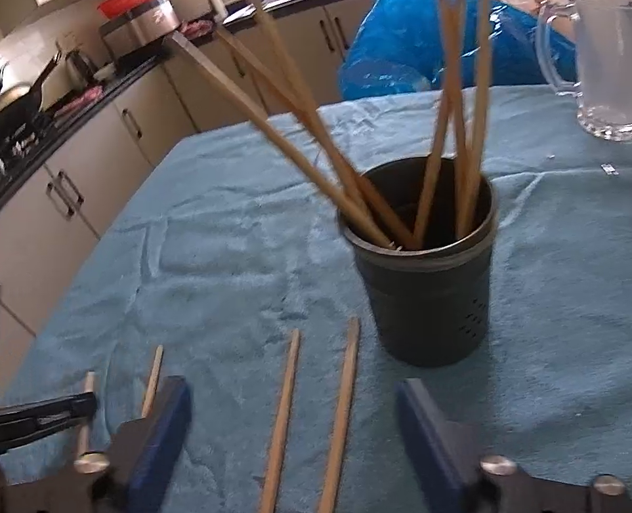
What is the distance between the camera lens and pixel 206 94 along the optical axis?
61.30 inches

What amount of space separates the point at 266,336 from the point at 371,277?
0.122 m

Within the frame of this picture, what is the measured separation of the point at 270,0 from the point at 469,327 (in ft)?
5.792

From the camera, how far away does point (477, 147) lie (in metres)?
0.180

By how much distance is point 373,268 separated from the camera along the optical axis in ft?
0.613

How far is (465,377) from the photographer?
0.220 m

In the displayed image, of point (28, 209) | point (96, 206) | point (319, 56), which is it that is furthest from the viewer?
point (319, 56)

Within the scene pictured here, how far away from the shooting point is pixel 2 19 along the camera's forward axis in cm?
111.1

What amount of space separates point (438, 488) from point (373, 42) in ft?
2.434

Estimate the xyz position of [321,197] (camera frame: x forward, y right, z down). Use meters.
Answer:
(0.394, 0.006, -0.058)

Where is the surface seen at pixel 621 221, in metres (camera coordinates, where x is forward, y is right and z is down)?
(0.258, 0.249, -0.032)

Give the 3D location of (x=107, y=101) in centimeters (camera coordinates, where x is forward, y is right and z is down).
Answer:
(120.2, -71.9, -55.6)

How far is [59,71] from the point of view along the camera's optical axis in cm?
148.7

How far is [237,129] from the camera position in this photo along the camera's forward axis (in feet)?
1.946

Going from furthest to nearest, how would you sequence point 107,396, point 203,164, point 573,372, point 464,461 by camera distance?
point 203,164 > point 107,396 > point 573,372 > point 464,461

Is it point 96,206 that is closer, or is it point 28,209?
point 28,209

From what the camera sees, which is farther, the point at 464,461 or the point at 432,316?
the point at 432,316

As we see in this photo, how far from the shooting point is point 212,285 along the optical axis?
1.138 ft

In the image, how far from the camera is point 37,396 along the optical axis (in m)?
0.305

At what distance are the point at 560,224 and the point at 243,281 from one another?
0.268 m

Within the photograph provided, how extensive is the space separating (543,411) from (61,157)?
4.211ft

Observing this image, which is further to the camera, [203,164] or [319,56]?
[319,56]

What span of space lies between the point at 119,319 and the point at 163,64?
1486mm
